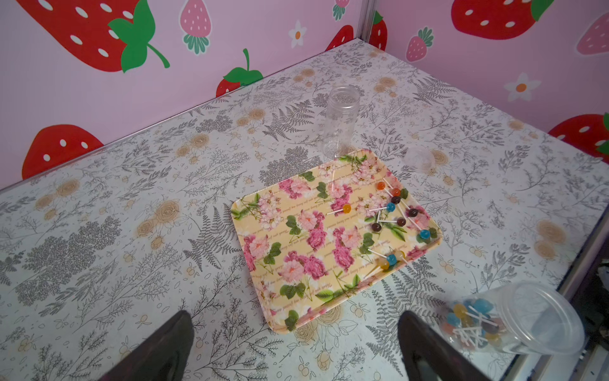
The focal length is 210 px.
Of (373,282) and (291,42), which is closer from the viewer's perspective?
(373,282)

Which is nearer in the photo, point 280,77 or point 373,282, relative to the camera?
point 373,282

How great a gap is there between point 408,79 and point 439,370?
2.168ft

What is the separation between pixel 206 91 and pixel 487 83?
2.398 feet

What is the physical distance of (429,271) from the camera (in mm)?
315

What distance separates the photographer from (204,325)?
0.29m

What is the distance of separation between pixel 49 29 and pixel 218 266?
455 millimetres

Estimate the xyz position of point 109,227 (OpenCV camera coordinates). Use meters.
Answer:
(-0.322, 0.048, 0.365)

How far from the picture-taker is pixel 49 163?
0.44 m

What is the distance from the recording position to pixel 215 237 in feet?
1.15

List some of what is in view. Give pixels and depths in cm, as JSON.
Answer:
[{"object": "floral tray", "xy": [297, 237], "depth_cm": 34.2}]

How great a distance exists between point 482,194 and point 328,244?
300 mm

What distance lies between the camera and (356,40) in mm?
690

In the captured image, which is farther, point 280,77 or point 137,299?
point 280,77

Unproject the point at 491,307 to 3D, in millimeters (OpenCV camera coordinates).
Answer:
(195, 103, 213)

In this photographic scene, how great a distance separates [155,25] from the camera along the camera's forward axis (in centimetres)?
43.3

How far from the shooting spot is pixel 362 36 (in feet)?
2.41

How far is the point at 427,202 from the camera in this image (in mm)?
376
